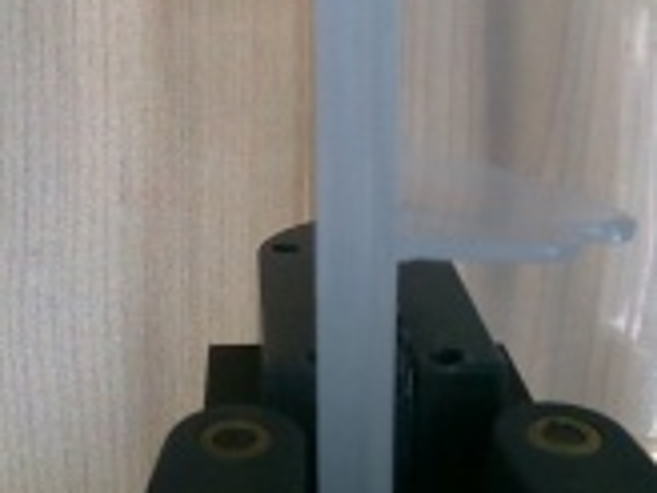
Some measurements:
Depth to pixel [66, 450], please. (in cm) 16.0cm
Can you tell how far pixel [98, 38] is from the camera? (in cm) 14.7cm
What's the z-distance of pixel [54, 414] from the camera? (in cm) 15.9cm
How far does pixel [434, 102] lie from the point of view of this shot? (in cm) 15.2cm
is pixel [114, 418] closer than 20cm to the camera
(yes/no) yes
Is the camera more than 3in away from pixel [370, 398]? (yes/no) no
